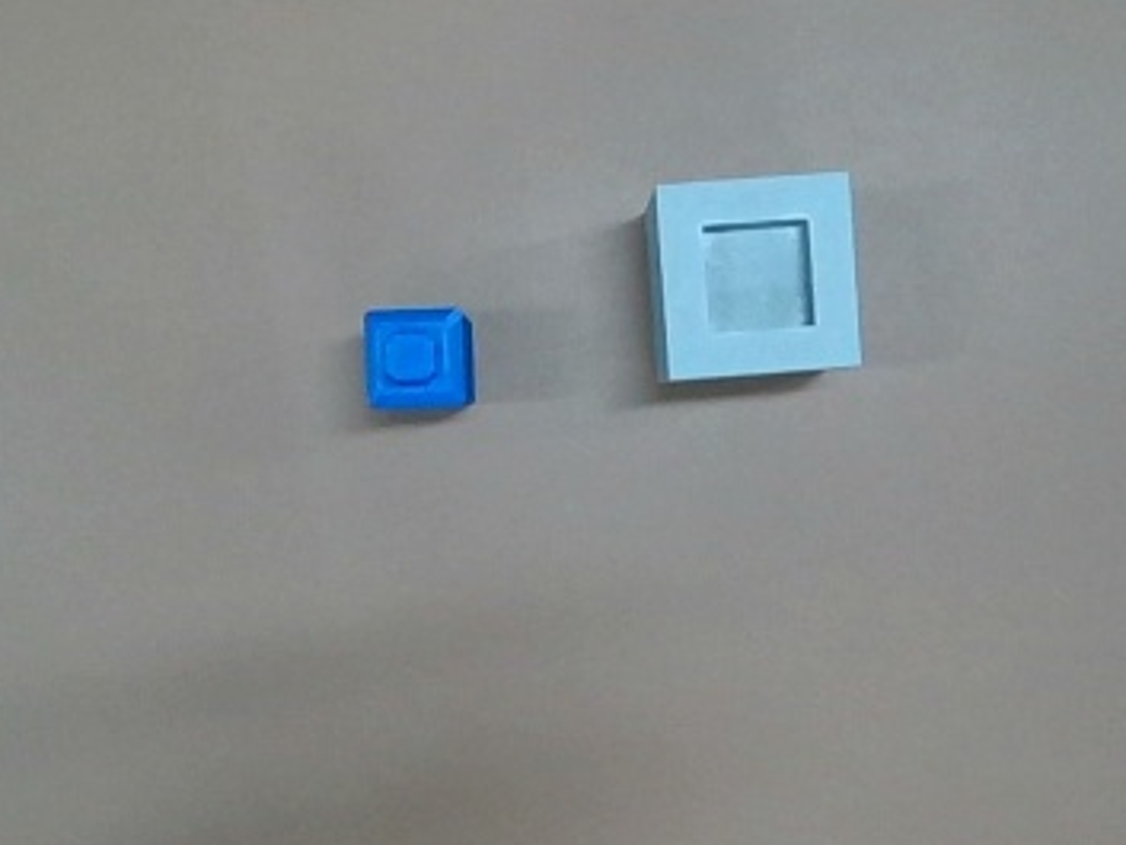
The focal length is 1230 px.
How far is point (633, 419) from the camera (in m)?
0.65
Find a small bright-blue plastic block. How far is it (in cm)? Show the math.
Pixel: (419, 345)
Edges: (365, 358), (473, 358)
Size in the image = 473 - 365 = 108 px
Real size ≈ 5.0 cm
Distance = focal length * real size / size in the image = 1230 * 5.0 / 108 = 56.9 cm
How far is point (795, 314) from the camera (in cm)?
58.1
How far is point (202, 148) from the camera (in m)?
0.63
